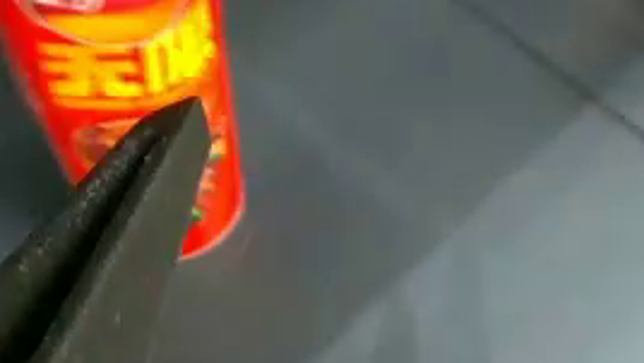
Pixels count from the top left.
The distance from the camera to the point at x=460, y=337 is 315 millimeters.
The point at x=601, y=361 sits 310 millimeters from the camera.
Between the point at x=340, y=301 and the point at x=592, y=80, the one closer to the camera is the point at x=340, y=301.
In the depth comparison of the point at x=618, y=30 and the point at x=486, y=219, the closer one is the point at x=486, y=219.
